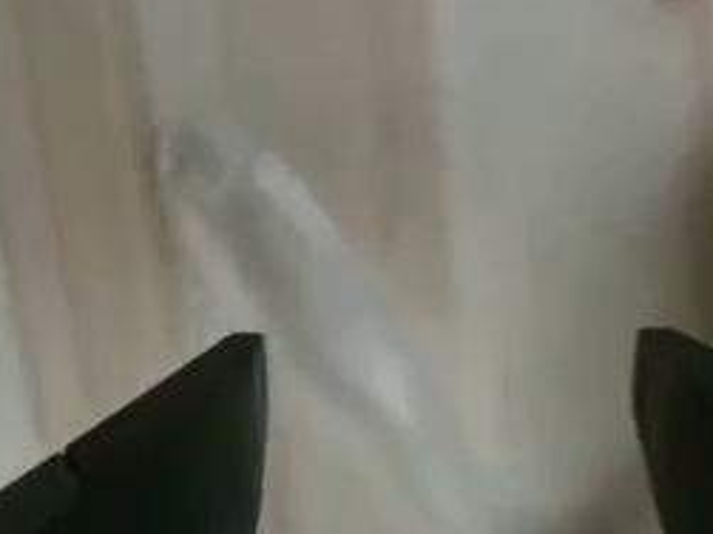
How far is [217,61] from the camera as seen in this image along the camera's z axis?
0.441ft

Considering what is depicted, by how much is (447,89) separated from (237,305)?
4.6 cm

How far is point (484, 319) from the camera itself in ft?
0.496

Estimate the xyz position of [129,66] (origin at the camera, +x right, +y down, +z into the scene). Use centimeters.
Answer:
(-3.3, -2.9, 13.3)

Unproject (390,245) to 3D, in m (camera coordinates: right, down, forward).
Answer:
(0.005, -0.004, 0.145)

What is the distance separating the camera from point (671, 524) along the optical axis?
0.098 metres

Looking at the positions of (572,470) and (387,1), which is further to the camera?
(572,470)

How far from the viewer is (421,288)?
0.486 ft

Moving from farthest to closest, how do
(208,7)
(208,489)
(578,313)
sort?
(578,313)
(208,7)
(208,489)

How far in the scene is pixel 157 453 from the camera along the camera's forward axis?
0.245 ft

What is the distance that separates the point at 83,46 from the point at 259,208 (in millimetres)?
35

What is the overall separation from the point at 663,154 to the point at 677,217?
0.036ft

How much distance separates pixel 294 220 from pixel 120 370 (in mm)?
36

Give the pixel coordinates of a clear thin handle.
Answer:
(316, 325)

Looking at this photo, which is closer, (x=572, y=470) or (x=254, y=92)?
(x=254, y=92)

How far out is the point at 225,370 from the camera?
0.307 ft

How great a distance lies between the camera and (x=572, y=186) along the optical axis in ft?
0.481

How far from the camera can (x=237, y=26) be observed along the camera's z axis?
0.133 meters
